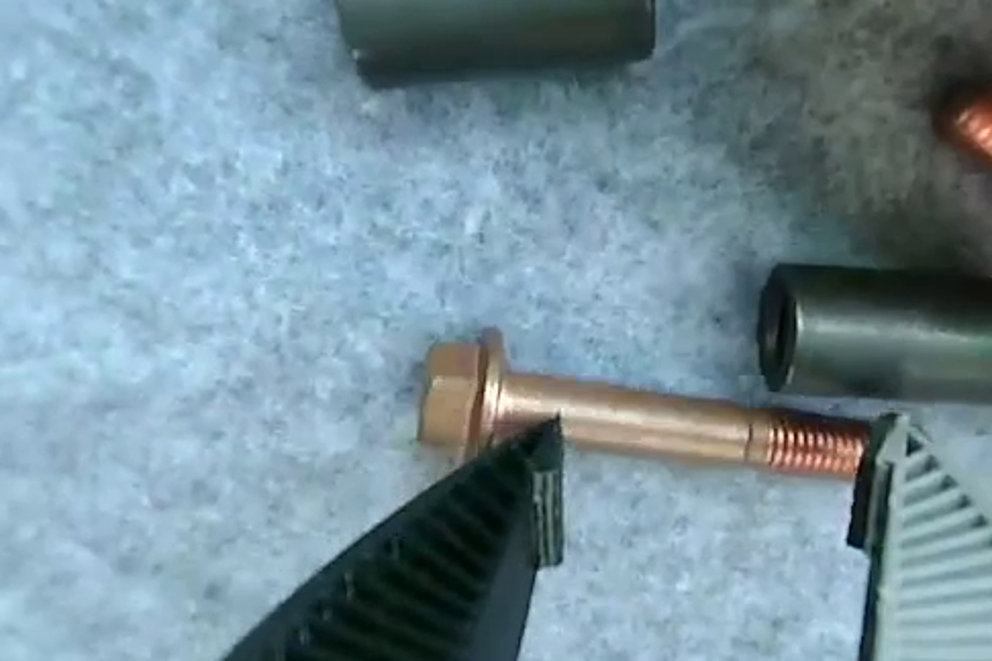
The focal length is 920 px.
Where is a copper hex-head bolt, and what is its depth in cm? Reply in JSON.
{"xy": [611, 419], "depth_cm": 12.5}
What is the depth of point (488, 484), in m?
0.11
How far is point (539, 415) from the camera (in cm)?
12.4
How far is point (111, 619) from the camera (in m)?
0.14
